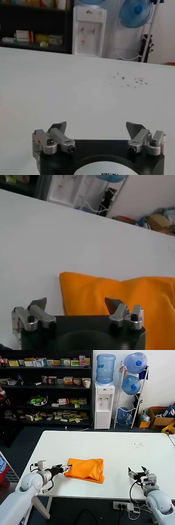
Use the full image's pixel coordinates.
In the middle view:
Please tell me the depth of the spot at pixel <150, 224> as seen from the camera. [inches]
It's 92.7 in away.
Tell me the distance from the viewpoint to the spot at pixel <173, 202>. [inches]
Around 96.7 in.
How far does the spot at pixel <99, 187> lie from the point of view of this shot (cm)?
About 190.2 cm from the camera.
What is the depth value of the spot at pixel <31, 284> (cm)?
Looks like 25.5 cm.
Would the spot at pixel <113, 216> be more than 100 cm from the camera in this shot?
Yes.
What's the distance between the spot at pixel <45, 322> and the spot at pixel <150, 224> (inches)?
Looks like 97.3 in.
